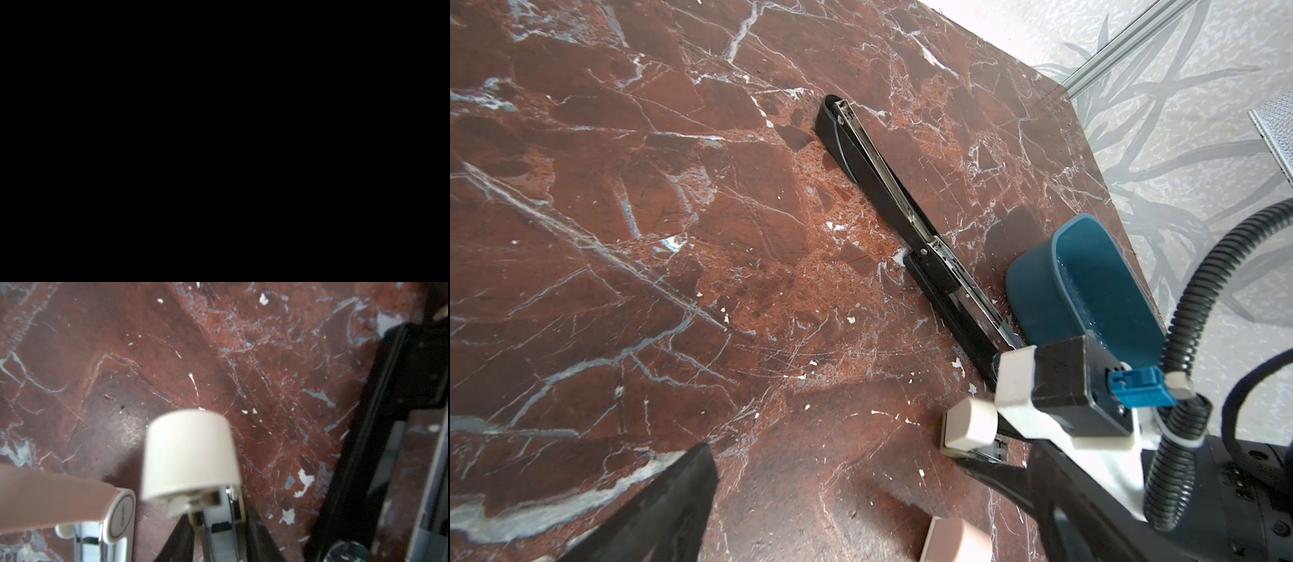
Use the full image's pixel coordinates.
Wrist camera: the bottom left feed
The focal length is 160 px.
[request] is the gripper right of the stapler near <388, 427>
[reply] nope
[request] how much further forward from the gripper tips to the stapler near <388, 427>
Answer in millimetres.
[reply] 14 mm in the pointing direction.
